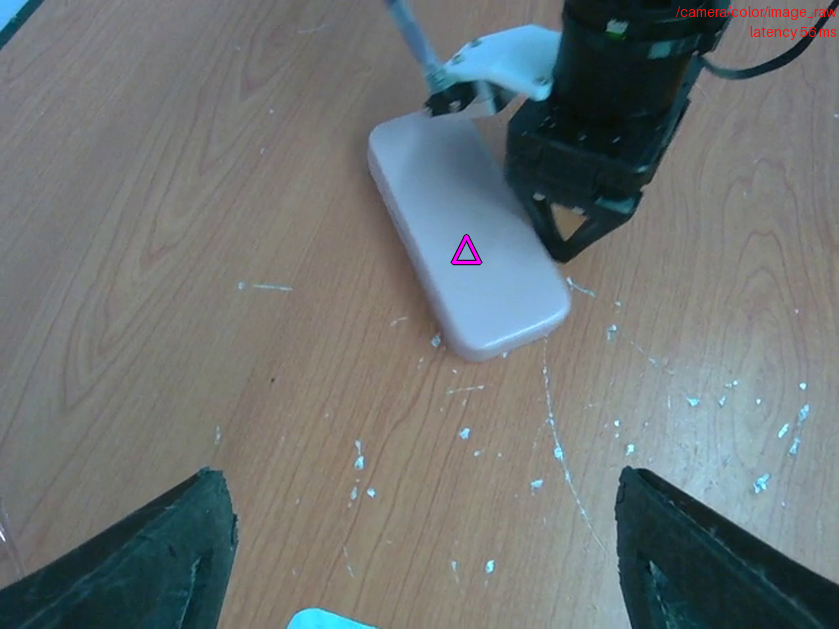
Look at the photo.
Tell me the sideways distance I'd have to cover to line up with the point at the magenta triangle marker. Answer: 2.6 centimeters right
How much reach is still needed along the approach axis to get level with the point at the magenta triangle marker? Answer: 21.7 centimeters
